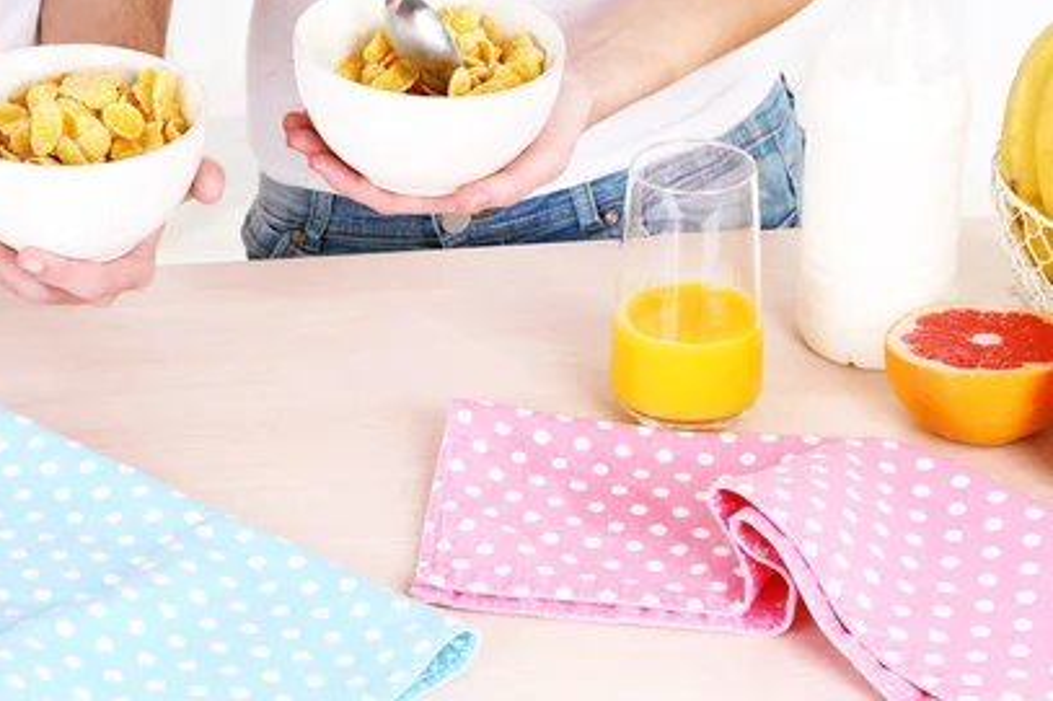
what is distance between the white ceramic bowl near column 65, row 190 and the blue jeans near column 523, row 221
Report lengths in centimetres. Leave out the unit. 46.7
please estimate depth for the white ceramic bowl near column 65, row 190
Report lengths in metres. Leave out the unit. 1.539
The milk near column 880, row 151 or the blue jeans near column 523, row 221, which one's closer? milk
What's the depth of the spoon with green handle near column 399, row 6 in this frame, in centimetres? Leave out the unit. 164.0
